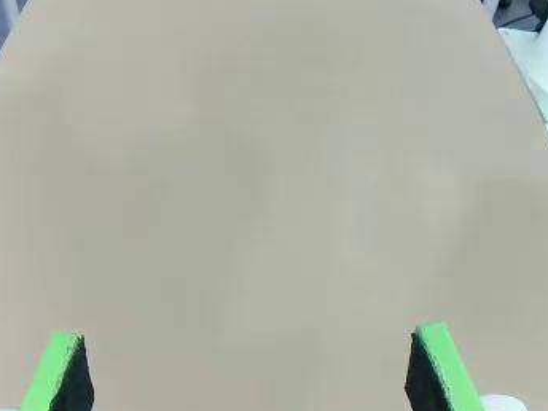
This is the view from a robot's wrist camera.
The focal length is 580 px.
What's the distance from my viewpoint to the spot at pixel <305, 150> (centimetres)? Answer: It's roughly 52.0 centimetres from the lens.
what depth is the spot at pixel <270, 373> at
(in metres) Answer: It's about 0.383 metres away.
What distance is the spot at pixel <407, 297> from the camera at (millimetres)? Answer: Somewhere near 431 millimetres.
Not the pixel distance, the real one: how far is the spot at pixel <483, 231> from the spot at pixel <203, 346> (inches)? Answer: 10.1 inches
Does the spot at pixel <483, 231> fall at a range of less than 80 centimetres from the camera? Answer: yes
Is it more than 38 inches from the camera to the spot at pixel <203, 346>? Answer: no
